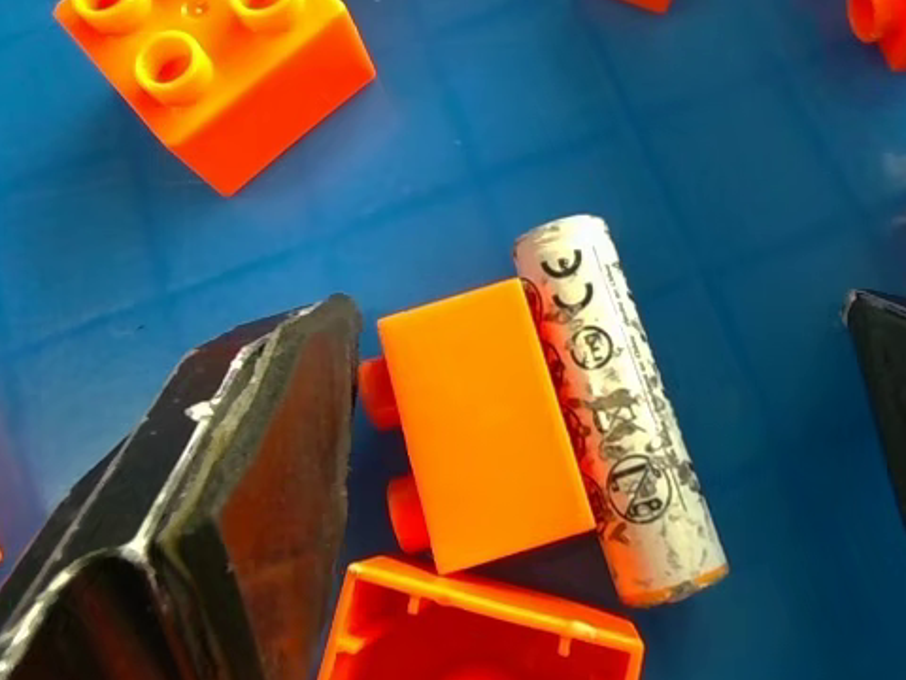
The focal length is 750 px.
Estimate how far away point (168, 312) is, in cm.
10.8
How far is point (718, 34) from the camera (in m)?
0.116
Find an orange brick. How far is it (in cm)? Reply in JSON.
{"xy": [480, 422], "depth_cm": 8.8}
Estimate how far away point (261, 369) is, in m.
0.072
